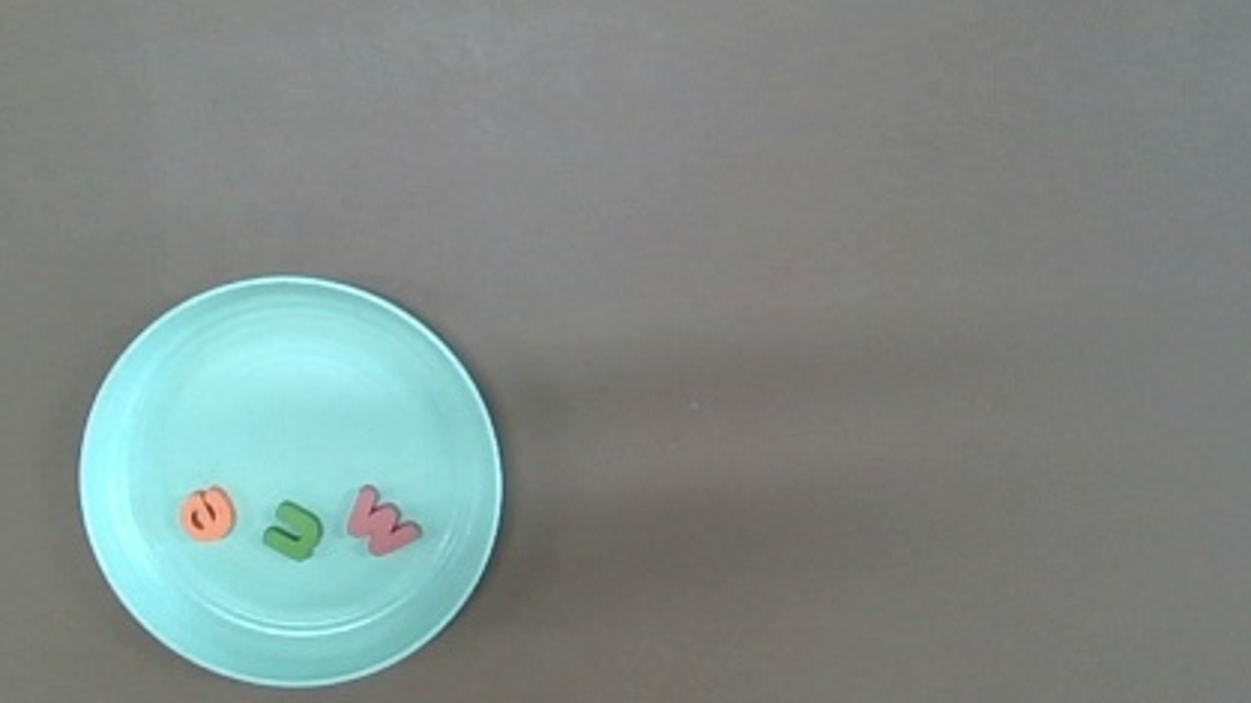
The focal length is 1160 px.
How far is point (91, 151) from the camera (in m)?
0.551
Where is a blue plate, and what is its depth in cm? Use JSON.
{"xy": [291, 453], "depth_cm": 56.4}
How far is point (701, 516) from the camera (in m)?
0.573
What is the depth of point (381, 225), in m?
0.556
